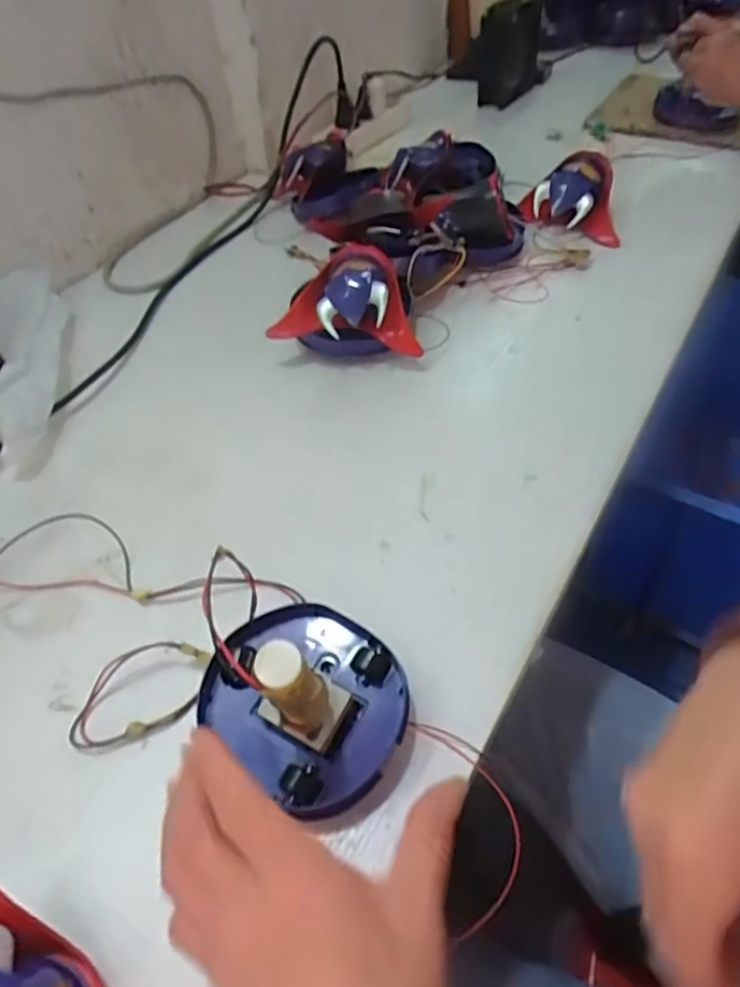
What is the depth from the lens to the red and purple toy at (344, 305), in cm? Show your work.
Edge pixels: (266, 335), (416, 335)
True size across the line of sight ≈ 13.3 cm
Size in the image = 416 − 266 = 150 px
Focal length ≈ 650 px
Depth = focal length × true size / size in the image = 650 × 13.3 / 150 = 57.6 cm
